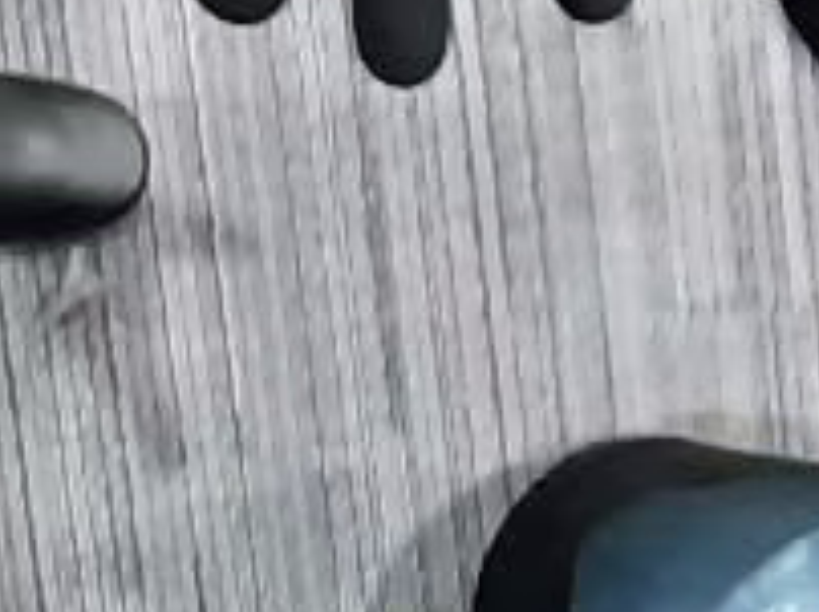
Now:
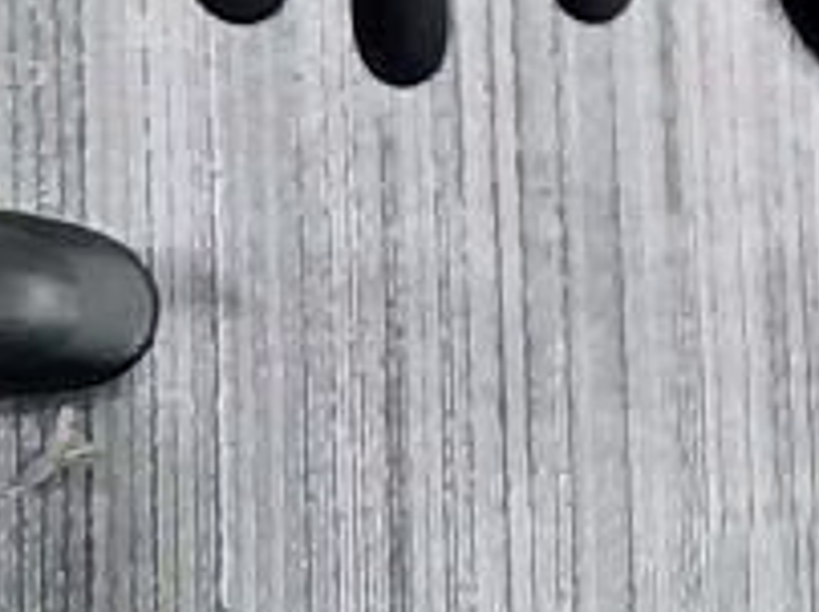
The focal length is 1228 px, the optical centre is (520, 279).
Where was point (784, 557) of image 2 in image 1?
[750, 342]
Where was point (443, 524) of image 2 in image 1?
[432, 333]
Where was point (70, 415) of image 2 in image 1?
[81, 254]
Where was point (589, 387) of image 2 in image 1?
[557, 201]
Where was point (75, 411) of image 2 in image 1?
[84, 251]
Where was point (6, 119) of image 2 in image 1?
out of view
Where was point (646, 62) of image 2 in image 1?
out of view
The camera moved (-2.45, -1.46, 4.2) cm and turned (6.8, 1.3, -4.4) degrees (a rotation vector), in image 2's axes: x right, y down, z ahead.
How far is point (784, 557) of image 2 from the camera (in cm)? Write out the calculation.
Match in image 1: (750, 342)
Lens distortion: small
With the camera's turn undone = (750, 342) rotated by (-6.8, -1.3, 4.4) degrees = (713, 506)
Shift in x = 713 − 784 = -71 px
Pixels from centre = 713 − 520 = 193 px
Depth = (focal length × move right − pixels from centre × move ahead) ÷ shift = (1228 × (-2.45) − 193 × 4.2) ÷ (-71) = (-3008.6 − 810.6) ÷ (-71) = -3819.2 ÷ (-71) = 53.8 cm
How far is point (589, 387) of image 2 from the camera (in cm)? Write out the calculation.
Match in image 1: (557, 201)
Lens distortion: small
With the camera's turn undone = (557, 201) rotated by (-6.8, -1.3, 4.4) degrees = (529, 349)
Shift in x = 529 − 589 = -60 px
Pixels from centre = 529 − 520 = 9 px
Depth = (focal length × move right − pixels from centre × move ahead) ÷ shift = (1228 × (-2.45) − 9 × 4.2) ÷ (-60) = (-3008.6 − 37.8) ÷ (-60) = -3046.4 ÷ (-60) = 50.8 cm
